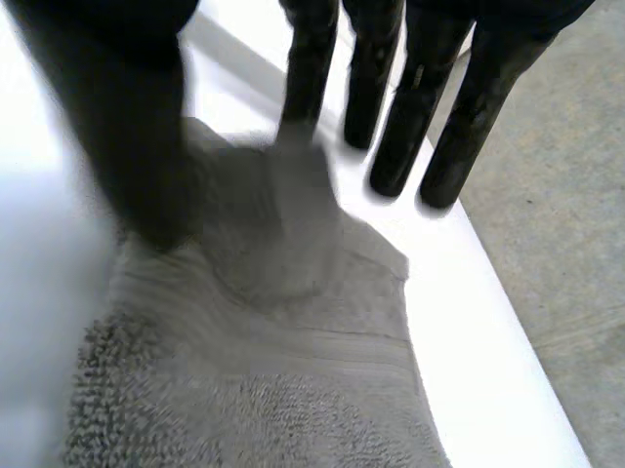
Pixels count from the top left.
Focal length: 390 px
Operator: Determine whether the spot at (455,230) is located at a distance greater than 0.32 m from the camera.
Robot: yes
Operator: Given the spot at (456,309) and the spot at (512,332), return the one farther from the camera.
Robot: The spot at (512,332) is deeper.
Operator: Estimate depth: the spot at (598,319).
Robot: I'd say 0.528 m.
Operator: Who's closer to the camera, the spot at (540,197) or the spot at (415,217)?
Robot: The spot at (415,217), I think.
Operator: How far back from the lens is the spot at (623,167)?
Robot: It's about 0.552 m away.
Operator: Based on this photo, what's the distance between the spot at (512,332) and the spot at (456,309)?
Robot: Around 0.172 m.
